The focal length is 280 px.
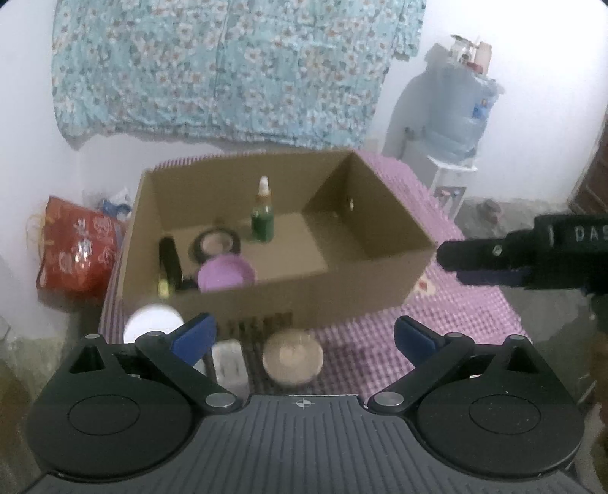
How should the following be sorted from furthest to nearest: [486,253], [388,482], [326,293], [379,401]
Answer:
[326,293] > [486,253] > [379,401] > [388,482]

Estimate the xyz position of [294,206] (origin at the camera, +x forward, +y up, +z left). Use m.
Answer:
(0.452, 0.071, 0.017)

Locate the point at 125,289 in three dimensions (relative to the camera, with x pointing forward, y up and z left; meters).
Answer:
(0.203, -0.032, 0.150)

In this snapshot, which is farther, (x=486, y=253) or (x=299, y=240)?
(x=299, y=240)

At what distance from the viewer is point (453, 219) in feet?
4.127

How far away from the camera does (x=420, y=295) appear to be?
1.214 ft

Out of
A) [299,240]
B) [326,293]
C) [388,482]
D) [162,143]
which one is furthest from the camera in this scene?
[162,143]

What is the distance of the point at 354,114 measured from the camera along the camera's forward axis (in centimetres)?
101.9

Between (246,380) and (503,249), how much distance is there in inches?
8.51

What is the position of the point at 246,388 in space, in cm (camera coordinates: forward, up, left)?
(23.5, -12.6, 5.3)

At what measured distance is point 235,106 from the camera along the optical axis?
89.8cm

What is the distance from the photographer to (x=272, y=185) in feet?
1.352

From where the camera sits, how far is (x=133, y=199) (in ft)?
3.247

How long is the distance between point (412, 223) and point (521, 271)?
20.0 cm

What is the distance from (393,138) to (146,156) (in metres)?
1.042

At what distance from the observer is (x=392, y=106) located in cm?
104.0

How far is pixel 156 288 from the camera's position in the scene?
305mm

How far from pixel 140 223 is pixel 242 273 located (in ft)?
0.456

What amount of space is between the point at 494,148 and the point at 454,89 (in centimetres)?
66.8

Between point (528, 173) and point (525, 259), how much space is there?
2.063 metres

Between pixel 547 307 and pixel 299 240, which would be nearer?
pixel 299 240

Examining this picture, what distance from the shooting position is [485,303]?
0.368 metres

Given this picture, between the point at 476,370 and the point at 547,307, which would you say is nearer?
the point at 476,370
